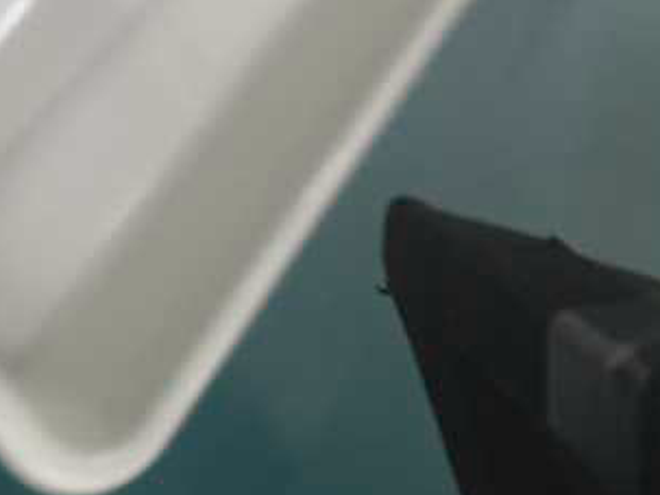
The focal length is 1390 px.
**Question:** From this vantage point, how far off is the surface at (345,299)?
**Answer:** 0.430m

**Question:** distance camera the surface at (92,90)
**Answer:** 0.356m

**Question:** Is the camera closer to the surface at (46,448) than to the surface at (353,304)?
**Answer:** Yes

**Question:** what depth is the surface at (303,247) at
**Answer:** 0.416m

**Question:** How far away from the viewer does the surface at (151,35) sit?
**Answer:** 0.371m

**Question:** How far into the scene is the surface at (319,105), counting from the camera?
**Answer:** 0.391m

